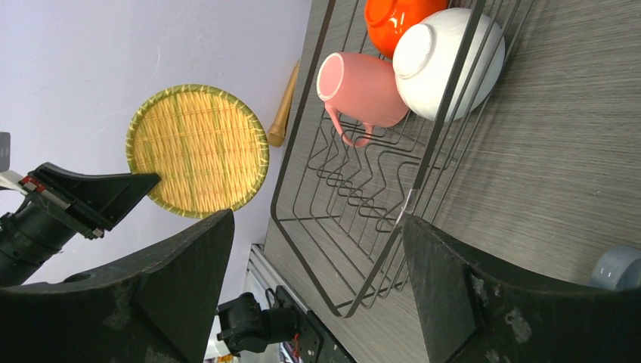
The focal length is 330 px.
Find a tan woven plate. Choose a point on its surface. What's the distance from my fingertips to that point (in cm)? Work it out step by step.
Where the fingertips would meet: pixel (315, 219), depth ≈ 14.9 cm
Tan woven plate: pixel (196, 140), depth ≈ 42.5 cm
Forward = object depth - fingertip depth = 42.5 - 14.9 = 27.6 cm
Right of the fingertips ≈ -16.0 cm
Down from the fingertips ≈ -7.2 cm
Distance = √(forward² + right² + down²) = √(27.6² + (-16.0)² + (-7.2)²) = 32.7 cm
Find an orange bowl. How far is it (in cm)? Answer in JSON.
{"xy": [392, 15], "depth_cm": 38.6}
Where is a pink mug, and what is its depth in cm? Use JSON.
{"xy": [357, 91], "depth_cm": 38.1}
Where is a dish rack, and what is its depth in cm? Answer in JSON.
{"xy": [366, 185], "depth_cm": 51.2}
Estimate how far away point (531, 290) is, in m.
0.062
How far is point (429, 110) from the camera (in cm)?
34.7
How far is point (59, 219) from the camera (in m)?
0.350
